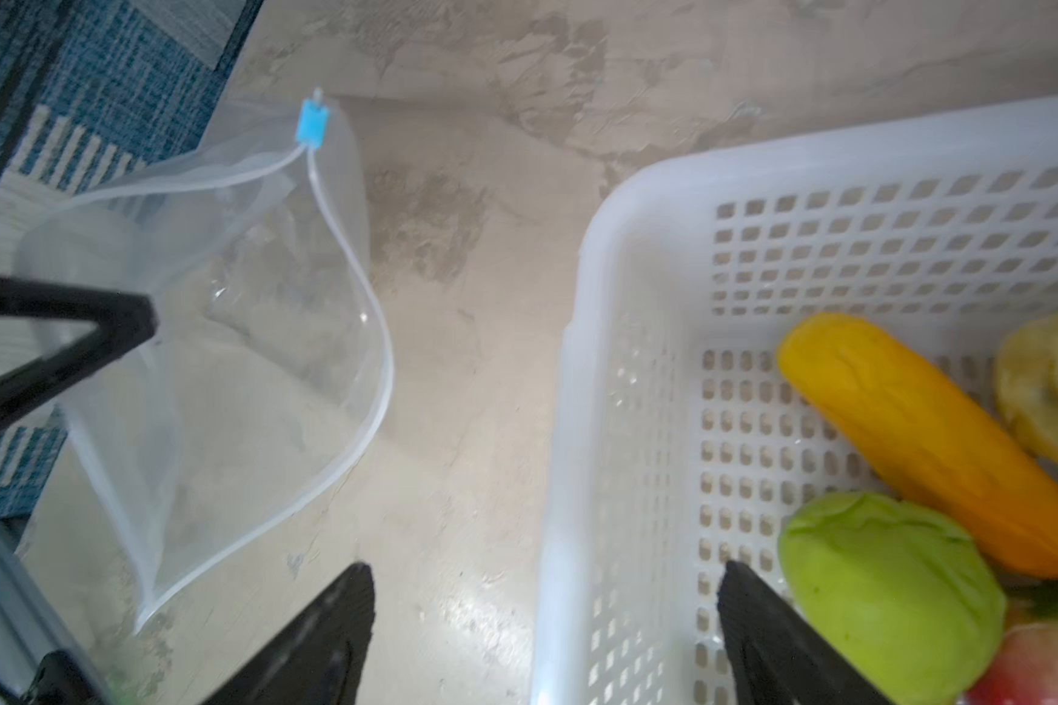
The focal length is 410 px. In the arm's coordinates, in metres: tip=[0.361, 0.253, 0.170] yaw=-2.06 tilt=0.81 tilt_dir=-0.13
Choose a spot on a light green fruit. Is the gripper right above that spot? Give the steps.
Light green fruit: pixel (895, 587)
Spot straight below the gripper: (596, 554)
Gap right in the picture ≈ 0.095 m
Gap up in the picture ≈ -0.010 m
Picture right, in the arm's axes = (cos(yaw), sin(yaw)) = (cos(-2.06), sin(-2.06)) = (-0.470, -0.883)
Picture up, in the arm's axes = (-sin(yaw), cos(yaw)) = (0.883, -0.470)
Move = gap right * picture right + gap up * picture up = 0.095 * (-0.470, -0.883) + (-0.010) * (0.883, -0.470) = (-0.053, -0.079) m
New position = tip + move = (0.361, 0.253) + (-0.053, -0.079) = (0.308, 0.174) m
Length of the move = sqrt((-0.053)^2 + (-0.079)^2) = 0.095 m
Lined up (within 0.02 m)? 0.095 >= 0.02, so no
